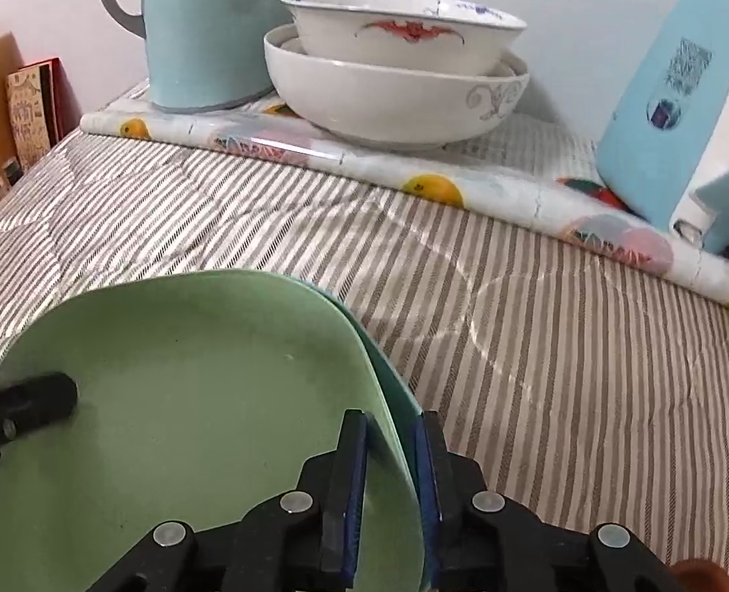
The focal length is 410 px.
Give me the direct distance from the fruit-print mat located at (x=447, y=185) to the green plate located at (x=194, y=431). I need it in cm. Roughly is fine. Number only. 19
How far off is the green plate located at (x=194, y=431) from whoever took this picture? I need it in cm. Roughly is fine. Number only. 14
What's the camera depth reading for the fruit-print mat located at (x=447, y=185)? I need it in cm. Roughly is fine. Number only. 24
